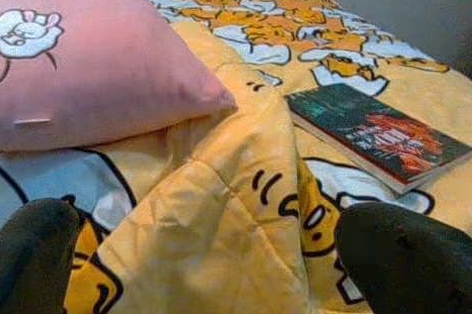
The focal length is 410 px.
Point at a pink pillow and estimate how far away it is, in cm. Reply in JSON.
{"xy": [67, 60], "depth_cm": 35.7}
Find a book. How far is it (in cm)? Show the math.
Pixel: (401, 150)
Opposite edges: (287, 96), (440, 172)
Size in pixels = sqrt((440 - 287)^2 + (172 - 96)^2) = 171 px
Physical size ≈ 20.5 cm
Distance from the camera = focal length * physical size / size in pixels = 410 * 20.5 / 171 = 49.2 cm
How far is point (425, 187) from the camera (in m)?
0.44
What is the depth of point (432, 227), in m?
0.08
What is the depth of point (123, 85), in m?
0.37
